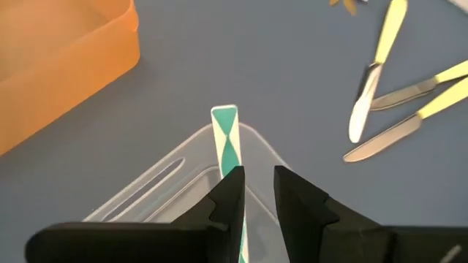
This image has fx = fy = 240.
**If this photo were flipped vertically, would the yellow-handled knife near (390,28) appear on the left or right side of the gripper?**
right

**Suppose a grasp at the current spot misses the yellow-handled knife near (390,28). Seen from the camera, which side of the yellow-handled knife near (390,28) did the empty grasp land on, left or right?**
left

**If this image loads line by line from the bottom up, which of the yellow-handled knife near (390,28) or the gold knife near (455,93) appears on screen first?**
the gold knife

